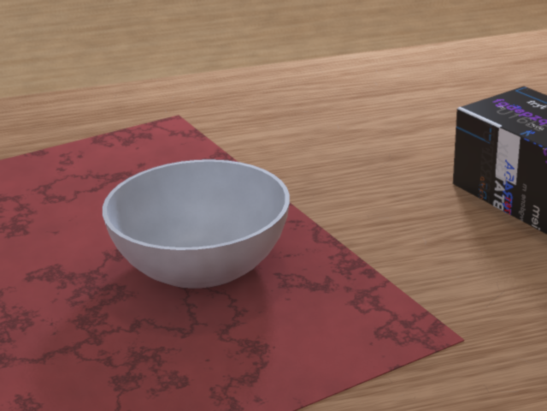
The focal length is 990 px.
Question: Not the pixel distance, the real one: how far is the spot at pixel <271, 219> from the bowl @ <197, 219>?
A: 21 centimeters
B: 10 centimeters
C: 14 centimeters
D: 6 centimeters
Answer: D

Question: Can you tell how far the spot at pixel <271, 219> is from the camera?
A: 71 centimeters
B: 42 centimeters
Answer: A

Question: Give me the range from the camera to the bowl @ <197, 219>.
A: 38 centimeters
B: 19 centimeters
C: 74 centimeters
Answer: C

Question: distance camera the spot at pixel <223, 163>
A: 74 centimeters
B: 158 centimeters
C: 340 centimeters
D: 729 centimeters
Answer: A

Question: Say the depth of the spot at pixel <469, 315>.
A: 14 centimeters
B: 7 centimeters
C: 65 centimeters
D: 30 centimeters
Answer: C

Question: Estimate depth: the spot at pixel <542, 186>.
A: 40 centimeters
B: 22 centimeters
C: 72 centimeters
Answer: C

